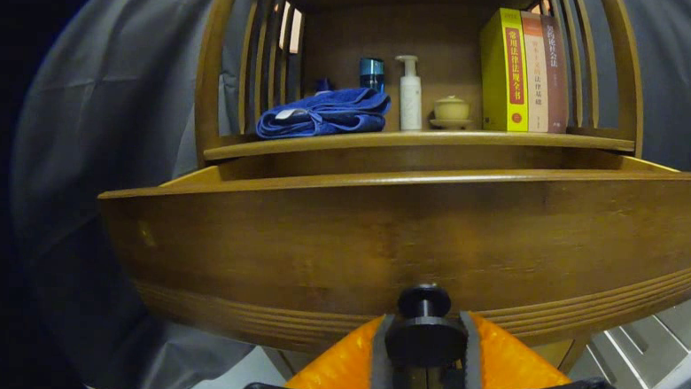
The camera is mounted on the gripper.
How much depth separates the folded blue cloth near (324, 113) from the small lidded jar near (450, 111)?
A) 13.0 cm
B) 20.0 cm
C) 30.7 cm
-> A) 13.0 cm
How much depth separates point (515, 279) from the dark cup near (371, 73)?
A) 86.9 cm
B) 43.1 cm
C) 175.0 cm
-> B) 43.1 cm
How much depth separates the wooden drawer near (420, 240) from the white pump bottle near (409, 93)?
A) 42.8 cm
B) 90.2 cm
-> A) 42.8 cm
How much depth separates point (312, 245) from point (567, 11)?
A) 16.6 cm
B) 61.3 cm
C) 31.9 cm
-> A) 16.6 cm
